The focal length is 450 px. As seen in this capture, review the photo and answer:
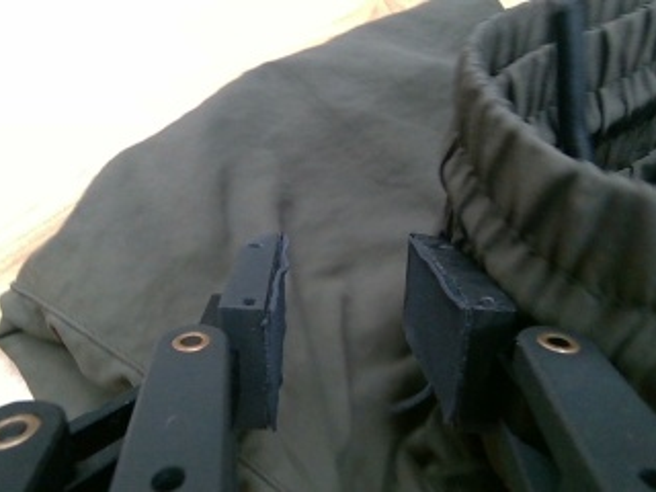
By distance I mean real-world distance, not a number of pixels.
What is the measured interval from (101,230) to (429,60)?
0.169m

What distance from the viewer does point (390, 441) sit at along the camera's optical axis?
4.82 inches

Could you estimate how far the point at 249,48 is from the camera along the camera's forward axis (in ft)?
0.742

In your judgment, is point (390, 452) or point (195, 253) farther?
point (195, 253)

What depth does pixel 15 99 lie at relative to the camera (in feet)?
0.576

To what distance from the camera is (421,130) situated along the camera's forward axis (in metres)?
0.202

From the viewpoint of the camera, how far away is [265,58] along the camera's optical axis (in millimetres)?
225

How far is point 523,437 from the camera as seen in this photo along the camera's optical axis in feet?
0.216

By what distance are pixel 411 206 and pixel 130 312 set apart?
0.114 metres

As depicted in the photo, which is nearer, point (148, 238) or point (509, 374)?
point (509, 374)

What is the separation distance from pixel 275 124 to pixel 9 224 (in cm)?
10.8

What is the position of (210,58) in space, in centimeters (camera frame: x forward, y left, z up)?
(21.6, 5.8, 9.2)

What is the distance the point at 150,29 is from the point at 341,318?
0.173m

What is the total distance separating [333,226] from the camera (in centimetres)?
17.6

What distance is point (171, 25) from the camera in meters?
0.221

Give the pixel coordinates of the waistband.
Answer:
(589, 206)

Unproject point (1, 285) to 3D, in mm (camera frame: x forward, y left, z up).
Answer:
(138, 106, -13)

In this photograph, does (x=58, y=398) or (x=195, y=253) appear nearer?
(x=58, y=398)
